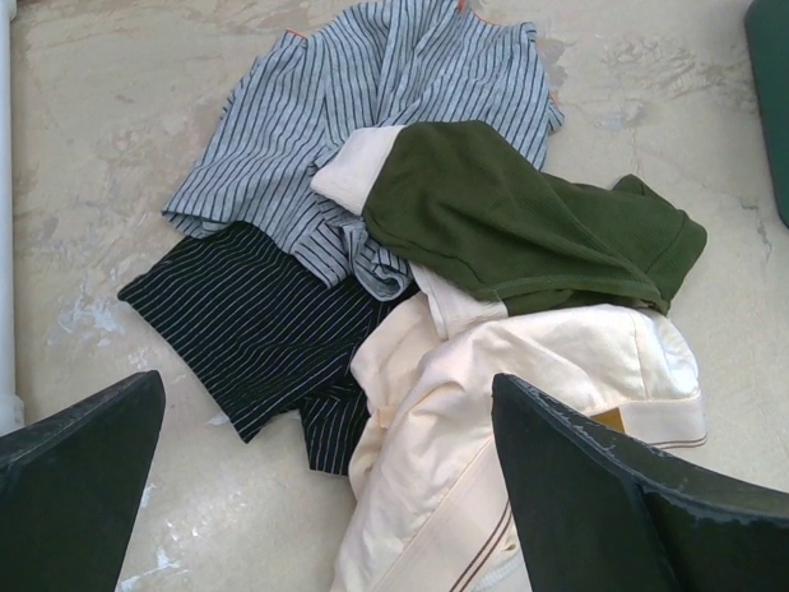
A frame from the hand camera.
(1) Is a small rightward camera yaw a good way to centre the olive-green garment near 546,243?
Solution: Yes.
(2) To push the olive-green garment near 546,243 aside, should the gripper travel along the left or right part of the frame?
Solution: Right.
